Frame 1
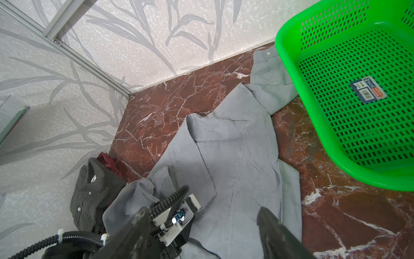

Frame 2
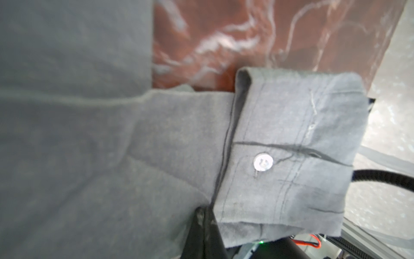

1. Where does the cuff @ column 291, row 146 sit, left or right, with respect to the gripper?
Right.
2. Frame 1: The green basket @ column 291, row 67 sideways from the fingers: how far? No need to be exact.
191 mm right.
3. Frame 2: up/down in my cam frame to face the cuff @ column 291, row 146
Up.
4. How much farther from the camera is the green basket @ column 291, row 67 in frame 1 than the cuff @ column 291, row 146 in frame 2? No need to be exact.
220 mm.
